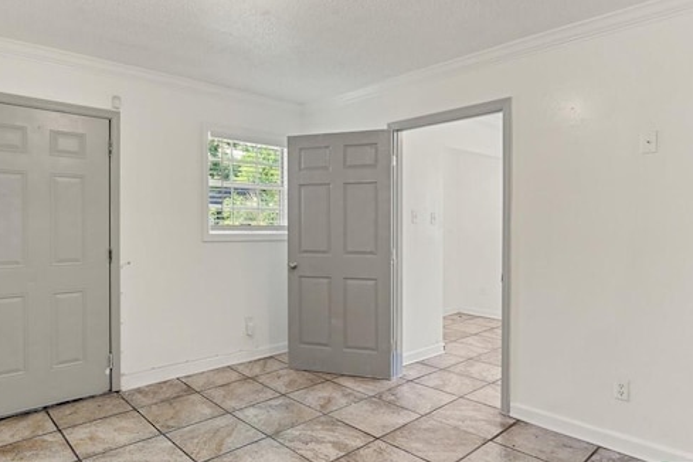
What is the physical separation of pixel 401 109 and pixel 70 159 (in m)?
2.55

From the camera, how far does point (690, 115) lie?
8.10ft

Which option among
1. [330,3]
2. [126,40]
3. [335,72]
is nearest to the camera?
[330,3]

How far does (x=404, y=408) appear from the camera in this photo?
3.25 m

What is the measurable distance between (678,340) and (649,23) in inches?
67.3

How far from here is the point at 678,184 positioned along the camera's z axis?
251 cm

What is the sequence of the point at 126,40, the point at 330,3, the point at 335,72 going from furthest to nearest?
1. the point at 335,72
2. the point at 126,40
3. the point at 330,3

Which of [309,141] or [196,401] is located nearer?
[196,401]

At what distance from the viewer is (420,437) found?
2.83 meters

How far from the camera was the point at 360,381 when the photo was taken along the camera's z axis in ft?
12.4

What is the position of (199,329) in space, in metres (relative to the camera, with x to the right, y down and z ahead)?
(-1.27, 0.85, 3.92)

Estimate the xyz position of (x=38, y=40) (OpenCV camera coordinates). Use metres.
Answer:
(-2.01, -1.25, 2.87)

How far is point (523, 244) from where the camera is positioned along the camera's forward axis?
3.10 metres

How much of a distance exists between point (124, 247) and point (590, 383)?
330cm

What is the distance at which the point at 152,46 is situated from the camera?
9.91ft

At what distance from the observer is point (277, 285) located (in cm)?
451

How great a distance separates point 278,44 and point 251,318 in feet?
8.08

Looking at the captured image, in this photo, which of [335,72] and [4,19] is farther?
[335,72]

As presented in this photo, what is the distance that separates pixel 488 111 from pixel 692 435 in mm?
2185

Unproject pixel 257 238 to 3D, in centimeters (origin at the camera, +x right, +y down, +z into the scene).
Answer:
(-85, 7, 432)

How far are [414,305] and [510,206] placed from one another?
1504 mm

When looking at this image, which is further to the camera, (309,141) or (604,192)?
(309,141)

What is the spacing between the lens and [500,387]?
346 cm
